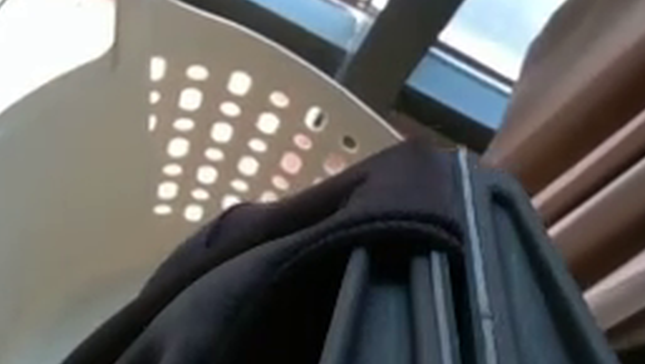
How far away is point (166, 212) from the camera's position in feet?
2.570

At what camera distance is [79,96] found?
2.105 feet

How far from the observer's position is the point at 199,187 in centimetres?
77.0

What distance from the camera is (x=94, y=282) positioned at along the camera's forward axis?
0.794 meters

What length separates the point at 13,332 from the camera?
722mm
